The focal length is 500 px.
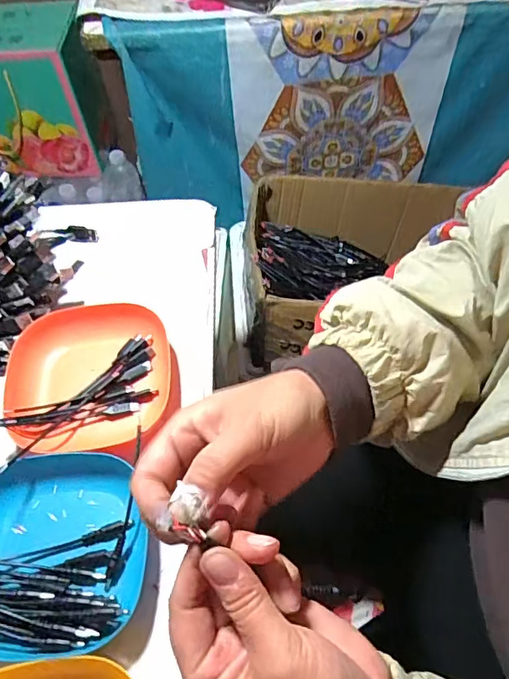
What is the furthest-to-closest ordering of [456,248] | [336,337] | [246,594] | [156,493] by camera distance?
[456,248] → [336,337] → [156,493] → [246,594]

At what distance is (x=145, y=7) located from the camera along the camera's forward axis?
72.3 cm

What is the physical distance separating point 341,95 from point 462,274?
54.0cm

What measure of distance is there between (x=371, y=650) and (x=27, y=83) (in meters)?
0.952

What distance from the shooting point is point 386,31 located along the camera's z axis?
721mm

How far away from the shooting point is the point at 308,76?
759 millimetres

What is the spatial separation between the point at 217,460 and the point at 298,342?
49.8 centimetres

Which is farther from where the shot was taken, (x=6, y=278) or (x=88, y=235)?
(x=88, y=235)

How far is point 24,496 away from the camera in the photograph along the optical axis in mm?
383

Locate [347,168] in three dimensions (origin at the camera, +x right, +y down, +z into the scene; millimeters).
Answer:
(160, -287, 897)

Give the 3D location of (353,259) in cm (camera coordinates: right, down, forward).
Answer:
(14.9, -11.4, 76.8)

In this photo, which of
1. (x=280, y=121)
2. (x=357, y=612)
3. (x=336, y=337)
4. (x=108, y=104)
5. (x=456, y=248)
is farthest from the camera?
(x=108, y=104)

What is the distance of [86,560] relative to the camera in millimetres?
349

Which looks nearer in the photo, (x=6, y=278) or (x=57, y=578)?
(x=57, y=578)

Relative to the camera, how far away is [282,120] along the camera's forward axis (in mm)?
819

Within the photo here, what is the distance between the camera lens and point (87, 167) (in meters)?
1.001

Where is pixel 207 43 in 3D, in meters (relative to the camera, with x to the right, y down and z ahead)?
(-0.064, -0.391, 0.712)

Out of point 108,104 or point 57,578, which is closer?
point 57,578

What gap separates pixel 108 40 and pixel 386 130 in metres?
0.436

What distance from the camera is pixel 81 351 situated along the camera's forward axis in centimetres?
44.4

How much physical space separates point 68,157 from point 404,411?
2.932 feet

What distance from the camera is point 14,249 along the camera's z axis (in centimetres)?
44.8

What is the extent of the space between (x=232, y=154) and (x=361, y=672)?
798 mm
